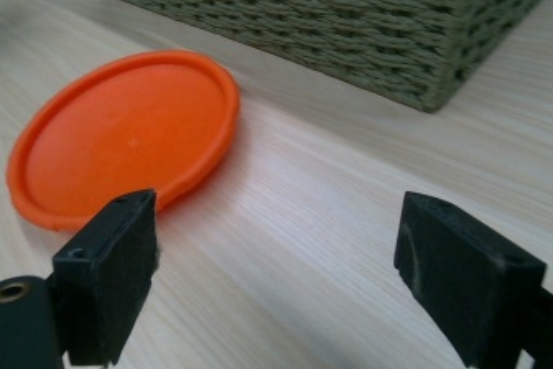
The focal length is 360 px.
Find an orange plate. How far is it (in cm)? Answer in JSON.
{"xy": [132, 130], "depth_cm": 24.1}
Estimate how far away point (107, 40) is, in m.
0.34
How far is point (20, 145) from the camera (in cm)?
22.9
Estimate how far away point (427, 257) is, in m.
0.09
